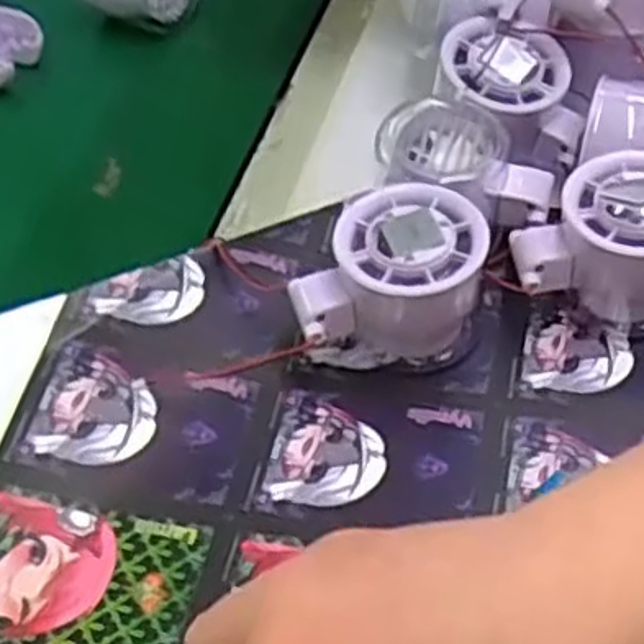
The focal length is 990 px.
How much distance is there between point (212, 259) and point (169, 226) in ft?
0.865

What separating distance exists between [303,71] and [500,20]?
0.136 metres

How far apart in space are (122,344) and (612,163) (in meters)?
0.213

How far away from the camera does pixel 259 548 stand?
1.180 feet

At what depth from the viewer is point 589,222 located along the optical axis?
384mm

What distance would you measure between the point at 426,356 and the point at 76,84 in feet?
1.058

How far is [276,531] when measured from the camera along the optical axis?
1.191 feet

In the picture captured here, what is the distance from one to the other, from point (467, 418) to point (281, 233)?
0.126 metres

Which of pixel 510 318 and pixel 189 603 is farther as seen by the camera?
pixel 510 318

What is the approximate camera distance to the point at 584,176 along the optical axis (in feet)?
1.302

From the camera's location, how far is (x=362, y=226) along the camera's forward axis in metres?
0.390

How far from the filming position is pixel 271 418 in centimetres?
39.7

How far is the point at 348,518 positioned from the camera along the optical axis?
1.196 feet

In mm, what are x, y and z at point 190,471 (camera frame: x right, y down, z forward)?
(-50, 58, 382)

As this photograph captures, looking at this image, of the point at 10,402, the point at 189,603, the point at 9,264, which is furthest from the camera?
the point at 9,264

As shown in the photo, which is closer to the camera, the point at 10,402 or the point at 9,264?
the point at 10,402

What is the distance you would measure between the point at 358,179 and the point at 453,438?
0.484 ft

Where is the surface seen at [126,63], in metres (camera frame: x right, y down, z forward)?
(-0.114, -0.152, 0.606)

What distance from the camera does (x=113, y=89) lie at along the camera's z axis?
0.617 m

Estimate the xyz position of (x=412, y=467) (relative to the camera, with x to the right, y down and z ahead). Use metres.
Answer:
(0.035, 0.056, 0.377)

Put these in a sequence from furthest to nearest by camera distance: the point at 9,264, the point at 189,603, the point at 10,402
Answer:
the point at 9,264
the point at 10,402
the point at 189,603

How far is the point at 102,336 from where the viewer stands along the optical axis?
1.358 feet
